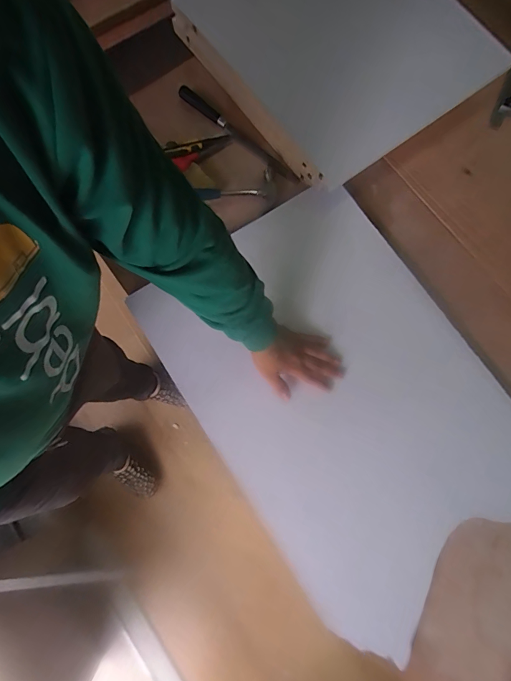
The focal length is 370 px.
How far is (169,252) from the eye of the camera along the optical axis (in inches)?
14.78

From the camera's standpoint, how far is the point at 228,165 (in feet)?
2.629

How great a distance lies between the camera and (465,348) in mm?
680

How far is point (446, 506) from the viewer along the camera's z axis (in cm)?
65.5

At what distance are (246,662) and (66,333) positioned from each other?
123.0cm

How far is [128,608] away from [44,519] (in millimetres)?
417

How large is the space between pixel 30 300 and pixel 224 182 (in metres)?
0.617

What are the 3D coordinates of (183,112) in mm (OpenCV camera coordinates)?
(-156, -496, 810)

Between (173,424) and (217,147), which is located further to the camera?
(173,424)

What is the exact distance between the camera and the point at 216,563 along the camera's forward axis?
1.170 metres

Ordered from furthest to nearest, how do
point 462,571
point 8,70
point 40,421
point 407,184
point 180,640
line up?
point 180,640 → point 407,184 → point 462,571 → point 40,421 → point 8,70

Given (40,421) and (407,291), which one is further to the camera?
(407,291)

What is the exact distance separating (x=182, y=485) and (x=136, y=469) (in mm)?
167

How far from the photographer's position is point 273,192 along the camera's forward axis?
2.537ft

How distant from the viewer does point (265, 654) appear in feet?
3.654

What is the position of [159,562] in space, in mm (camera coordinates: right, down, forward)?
(-297, 690, 1159)

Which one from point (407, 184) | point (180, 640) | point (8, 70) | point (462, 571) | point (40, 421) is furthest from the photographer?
point (180, 640)

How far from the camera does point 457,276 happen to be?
74.2cm

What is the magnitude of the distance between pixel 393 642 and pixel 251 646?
72.0 centimetres

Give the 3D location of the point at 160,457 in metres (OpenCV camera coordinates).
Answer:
(-0.319, 0.392, 1.252)

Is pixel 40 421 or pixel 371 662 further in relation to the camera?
pixel 371 662

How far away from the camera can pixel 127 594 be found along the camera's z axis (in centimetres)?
115.3

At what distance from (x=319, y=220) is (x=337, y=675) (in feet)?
4.294
